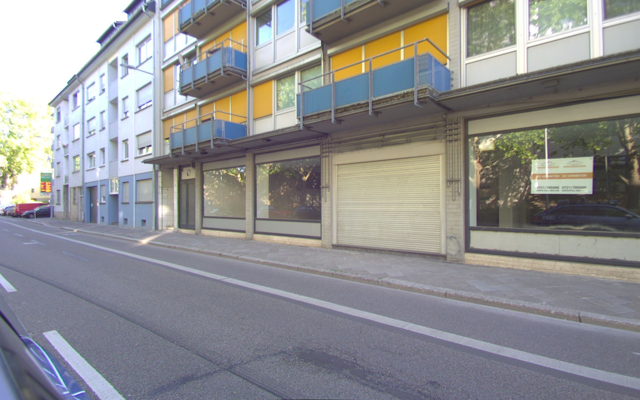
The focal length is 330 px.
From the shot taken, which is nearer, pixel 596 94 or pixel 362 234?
pixel 596 94

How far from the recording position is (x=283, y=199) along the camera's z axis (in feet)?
64.9

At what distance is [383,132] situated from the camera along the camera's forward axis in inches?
362

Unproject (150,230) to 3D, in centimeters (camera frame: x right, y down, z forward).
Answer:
(-962, 178, 1942)

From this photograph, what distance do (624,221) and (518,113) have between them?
46.9ft

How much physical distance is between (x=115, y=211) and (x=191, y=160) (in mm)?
12790

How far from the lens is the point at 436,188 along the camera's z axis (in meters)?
8.32

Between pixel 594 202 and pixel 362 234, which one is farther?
pixel 594 202

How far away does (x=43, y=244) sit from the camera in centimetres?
1420

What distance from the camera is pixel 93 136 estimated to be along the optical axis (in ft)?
89.2

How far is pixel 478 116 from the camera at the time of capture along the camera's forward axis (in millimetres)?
7648

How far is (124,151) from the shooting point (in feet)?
74.8

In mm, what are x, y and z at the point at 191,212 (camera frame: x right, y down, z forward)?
(-6094, 641, 16436)

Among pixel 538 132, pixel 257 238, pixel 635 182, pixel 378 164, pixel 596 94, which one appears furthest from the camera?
pixel 635 182

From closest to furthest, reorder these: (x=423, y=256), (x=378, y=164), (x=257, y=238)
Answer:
(x=423, y=256)
(x=378, y=164)
(x=257, y=238)

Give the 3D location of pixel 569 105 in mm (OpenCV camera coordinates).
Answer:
(5031, -1801, 6566)

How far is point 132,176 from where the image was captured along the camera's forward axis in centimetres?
2137

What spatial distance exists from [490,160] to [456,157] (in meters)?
5.27

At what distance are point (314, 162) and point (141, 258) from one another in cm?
652

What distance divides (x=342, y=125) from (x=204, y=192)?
912cm

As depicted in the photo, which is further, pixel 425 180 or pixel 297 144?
pixel 297 144

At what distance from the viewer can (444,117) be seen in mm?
8081

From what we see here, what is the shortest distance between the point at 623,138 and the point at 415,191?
5.15m
